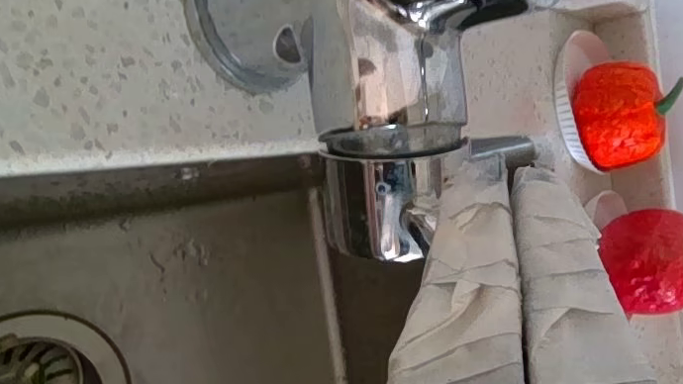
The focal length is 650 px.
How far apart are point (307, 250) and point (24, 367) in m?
0.228

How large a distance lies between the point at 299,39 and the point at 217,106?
44mm

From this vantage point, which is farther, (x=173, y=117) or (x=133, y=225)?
(x=133, y=225)

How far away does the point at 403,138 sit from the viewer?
19.6 cm

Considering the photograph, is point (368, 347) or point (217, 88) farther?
point (368, 347)

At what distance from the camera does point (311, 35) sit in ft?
0.683

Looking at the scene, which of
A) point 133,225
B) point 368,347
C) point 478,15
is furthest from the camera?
point 368,347

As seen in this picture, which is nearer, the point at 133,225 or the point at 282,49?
the point at 282,49

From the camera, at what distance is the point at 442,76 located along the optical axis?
0.199 metres

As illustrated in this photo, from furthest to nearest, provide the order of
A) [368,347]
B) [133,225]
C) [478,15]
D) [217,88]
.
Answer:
1. [368,347]
2. [133,225]
3. [217,88]
4. [478,15]

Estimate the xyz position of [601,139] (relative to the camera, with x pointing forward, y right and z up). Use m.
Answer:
(0.446, 0.188, 0.039)

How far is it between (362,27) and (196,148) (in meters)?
0.075

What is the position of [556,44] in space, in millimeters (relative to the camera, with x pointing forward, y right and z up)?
(466, 161, 111)

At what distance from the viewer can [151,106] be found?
220mm

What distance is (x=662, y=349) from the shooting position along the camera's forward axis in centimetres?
50.1

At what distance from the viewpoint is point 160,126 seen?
0.222 m

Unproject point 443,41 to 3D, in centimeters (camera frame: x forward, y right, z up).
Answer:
(19.8, 3.2, 4.7)

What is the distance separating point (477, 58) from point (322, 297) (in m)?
0.260

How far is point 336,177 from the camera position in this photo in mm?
204

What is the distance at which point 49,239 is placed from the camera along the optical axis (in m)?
0.383

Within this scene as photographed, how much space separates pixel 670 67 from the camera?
1.616 ft

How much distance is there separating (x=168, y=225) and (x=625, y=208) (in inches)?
13.29

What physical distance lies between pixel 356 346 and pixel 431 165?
1.276 feet
